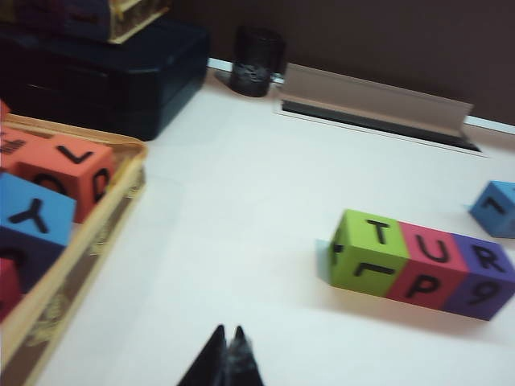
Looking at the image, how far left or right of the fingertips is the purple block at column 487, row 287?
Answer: 19.3 centimeters right.
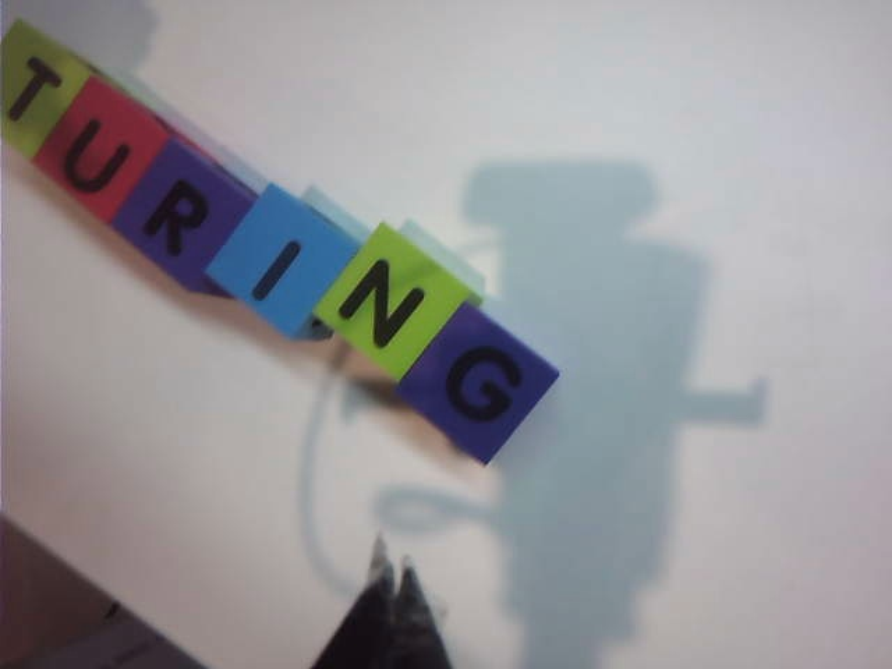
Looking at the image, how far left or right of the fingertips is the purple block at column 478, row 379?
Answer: 1.6 centimeters right.
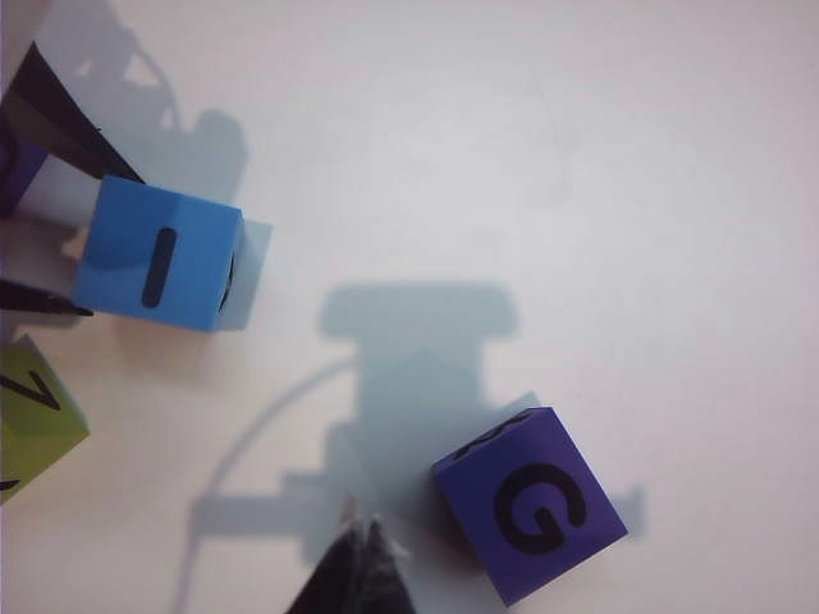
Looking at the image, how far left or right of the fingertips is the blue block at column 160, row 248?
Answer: 9.1 centimeters left.
